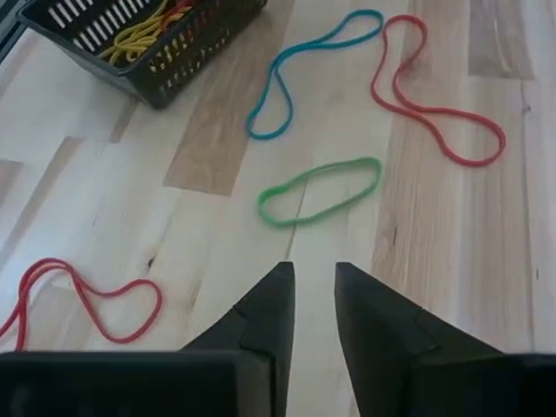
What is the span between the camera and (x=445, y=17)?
270 millimetres

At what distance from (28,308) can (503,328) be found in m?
0.251

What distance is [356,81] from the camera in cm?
25.4

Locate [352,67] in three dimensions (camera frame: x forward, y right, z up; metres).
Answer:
(0.260, 0.052, 0.097)

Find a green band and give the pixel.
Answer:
(319, 191)

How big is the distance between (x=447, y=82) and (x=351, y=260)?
0.138 metres

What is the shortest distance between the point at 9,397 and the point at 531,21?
33.5 centimetres

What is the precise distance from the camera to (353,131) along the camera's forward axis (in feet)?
0.774

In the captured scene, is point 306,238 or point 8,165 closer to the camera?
point 306,238

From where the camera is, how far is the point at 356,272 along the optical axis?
0.316ft

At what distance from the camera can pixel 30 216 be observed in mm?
239

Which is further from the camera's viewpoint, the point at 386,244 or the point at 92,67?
the point at 92,67

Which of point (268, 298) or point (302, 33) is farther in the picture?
point (302, 33)

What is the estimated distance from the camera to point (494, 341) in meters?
0.173

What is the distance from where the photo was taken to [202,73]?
0.903 ft

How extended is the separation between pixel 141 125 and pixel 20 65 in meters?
0.139

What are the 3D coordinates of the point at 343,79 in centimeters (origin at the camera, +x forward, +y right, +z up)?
(25.6, 4.5, 8.8)

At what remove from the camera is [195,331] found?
19.3cm
